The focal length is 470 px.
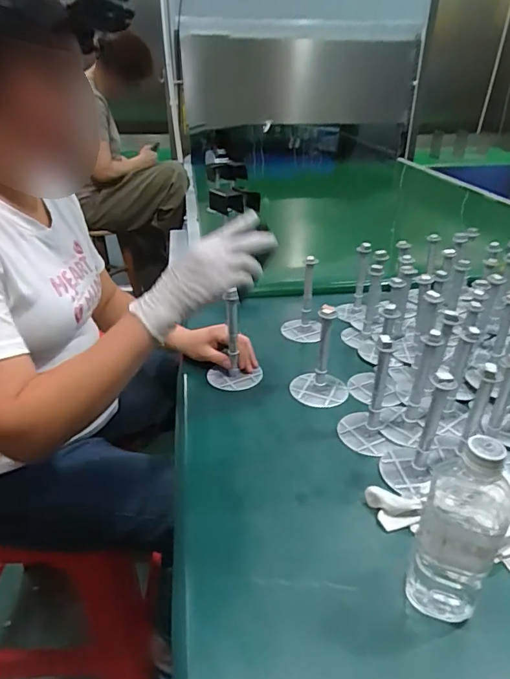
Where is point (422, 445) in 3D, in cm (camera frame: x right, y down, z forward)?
(21.3, 13.5, 59.6)

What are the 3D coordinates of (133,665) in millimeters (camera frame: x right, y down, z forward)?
(-260, 698, 1008)

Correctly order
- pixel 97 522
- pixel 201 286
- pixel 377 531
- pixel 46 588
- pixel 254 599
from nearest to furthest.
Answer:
pixel 254 599 < pixel 377 531 < pixel 201 286 < pixel 97 522 < pixel 46 588

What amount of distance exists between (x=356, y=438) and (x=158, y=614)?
66.3cm

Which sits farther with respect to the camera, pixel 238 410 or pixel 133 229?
pixel 133 229

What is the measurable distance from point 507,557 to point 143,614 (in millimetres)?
804

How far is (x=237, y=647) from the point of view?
44.4 centimetres

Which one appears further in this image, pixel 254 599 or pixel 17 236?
pixel 17 236

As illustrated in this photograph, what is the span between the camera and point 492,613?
1.541ft

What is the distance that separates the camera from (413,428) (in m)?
0.705

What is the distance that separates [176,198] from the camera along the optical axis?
6.683 feet

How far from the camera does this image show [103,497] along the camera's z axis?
2.340 feet

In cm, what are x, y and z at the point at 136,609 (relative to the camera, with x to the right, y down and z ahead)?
(-25.5, 58.4, 101.8)

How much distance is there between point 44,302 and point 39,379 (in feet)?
0.473

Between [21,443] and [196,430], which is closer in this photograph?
[21,443]

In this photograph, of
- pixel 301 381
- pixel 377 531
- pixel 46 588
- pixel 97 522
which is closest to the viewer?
pixel 377 531

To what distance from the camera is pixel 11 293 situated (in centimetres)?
61.2

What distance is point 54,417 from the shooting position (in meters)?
0.573

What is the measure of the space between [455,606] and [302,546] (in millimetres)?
166

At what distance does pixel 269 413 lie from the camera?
739 millimetres

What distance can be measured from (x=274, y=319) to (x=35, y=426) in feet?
1.924

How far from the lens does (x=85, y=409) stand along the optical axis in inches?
23.13

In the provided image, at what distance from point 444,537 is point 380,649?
12.7cm
